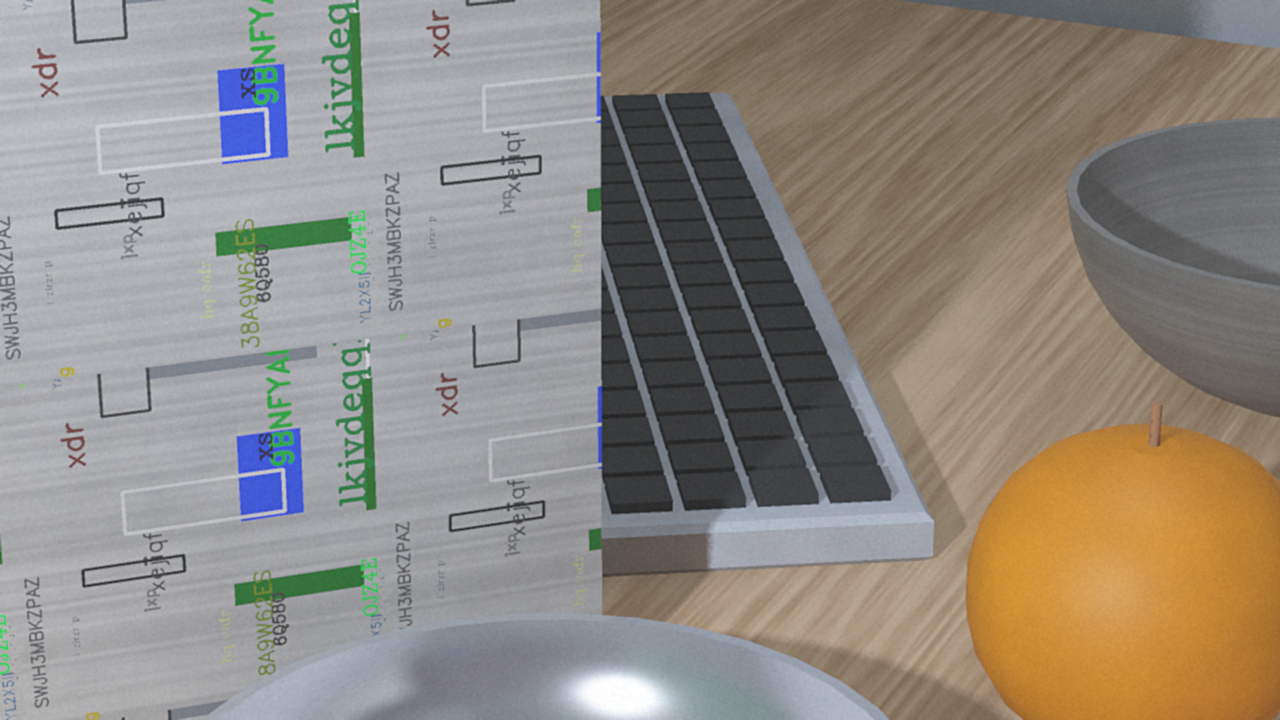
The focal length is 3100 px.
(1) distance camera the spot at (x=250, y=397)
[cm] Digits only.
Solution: 67.7
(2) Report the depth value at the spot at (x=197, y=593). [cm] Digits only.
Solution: 69.0
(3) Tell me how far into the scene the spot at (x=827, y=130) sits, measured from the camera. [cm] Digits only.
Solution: 112.6
